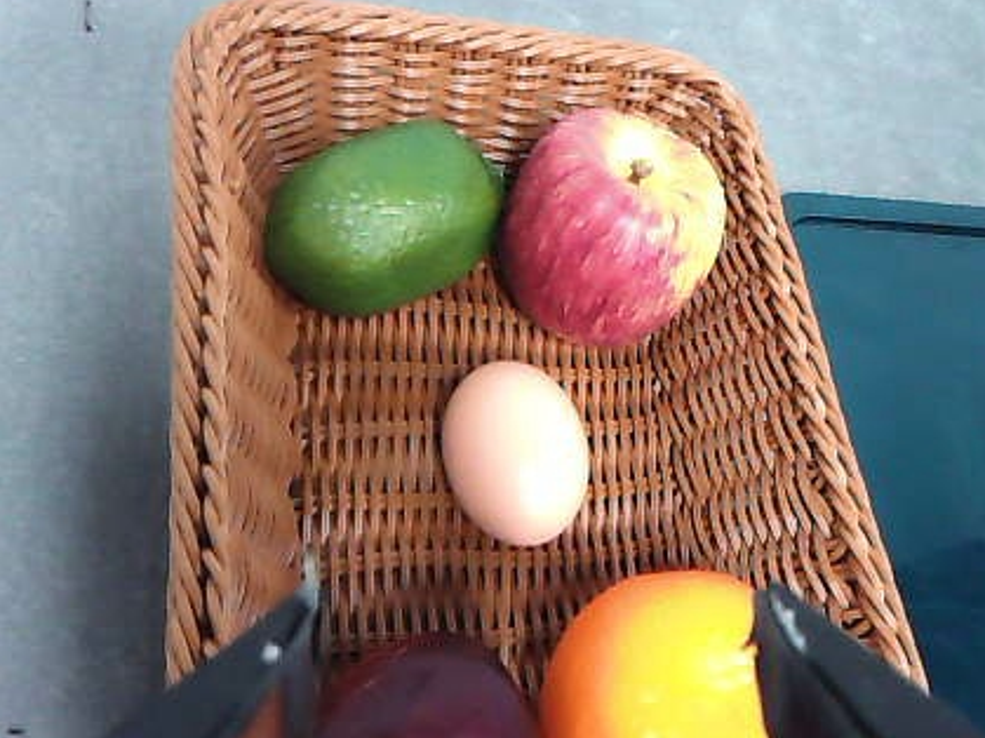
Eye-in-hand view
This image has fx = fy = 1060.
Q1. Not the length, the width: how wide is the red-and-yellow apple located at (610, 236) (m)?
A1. ~0.066 meters

